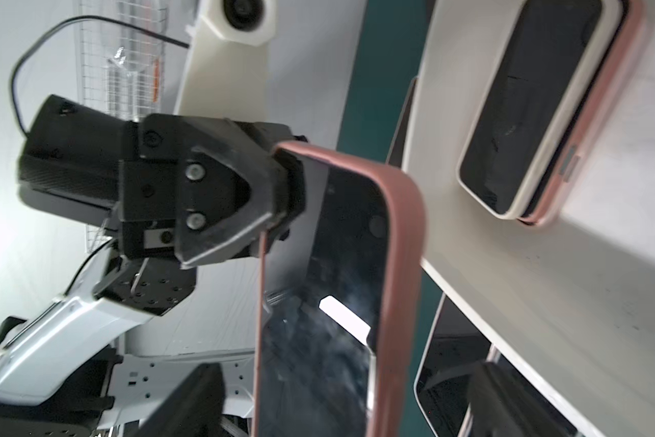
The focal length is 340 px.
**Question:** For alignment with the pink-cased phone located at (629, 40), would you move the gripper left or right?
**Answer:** With respect to the fingers, the pink-cased phone located at (629, 40) is located on the right.

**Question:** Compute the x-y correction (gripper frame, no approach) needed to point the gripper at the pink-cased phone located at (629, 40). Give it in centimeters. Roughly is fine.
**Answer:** To center the pink-cased phone located at (629, 40) on the tool axis, the gripper moves 17cm to the right and 7cm up.

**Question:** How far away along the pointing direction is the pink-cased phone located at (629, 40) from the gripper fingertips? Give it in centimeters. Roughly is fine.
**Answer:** Ignoring sideways offset, the pink-cased phone located at (629, 40) is ahead of the fingertips along the gripper's axis by 16cm.

